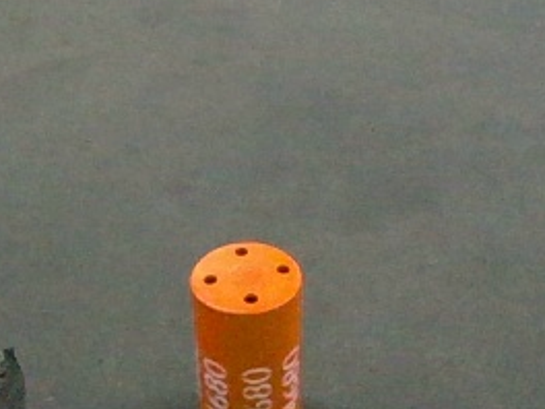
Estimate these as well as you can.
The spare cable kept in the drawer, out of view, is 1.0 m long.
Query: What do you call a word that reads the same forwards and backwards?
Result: A word that reads the same both ways is called a palindrome.
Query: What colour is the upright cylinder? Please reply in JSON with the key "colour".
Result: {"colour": "orange"}
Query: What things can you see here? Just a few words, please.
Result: Printed cylinder, plain grey surface, dark object at edge
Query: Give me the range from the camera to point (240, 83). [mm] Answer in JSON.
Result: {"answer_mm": 683}
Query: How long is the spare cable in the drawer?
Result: The spare cable is 1.0 m long.
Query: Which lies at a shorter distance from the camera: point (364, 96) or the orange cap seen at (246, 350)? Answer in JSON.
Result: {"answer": "orange cap seen at (246, 350)"}
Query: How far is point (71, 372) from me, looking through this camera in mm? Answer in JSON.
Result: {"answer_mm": 394}
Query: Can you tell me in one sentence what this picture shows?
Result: An orange cylinder with small holes in its top and pale printing on its side stands in front of a plain grey-green surface, with a bit of something dark at the left edge.
